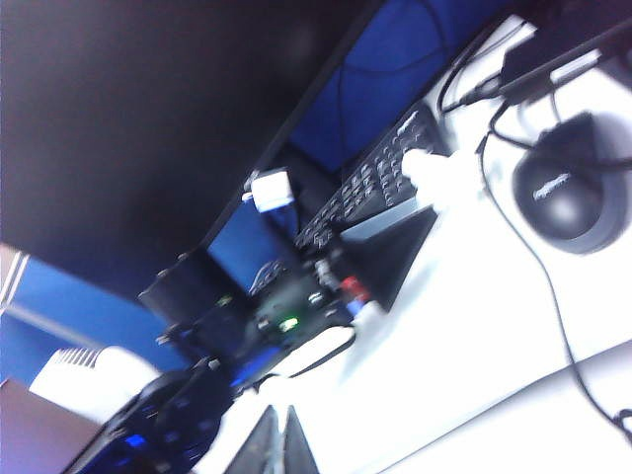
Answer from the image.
the keyboard near x=376, y=188 distance to camera (inches): 19.8
the keyboard near x=376, y=188 L/R: right
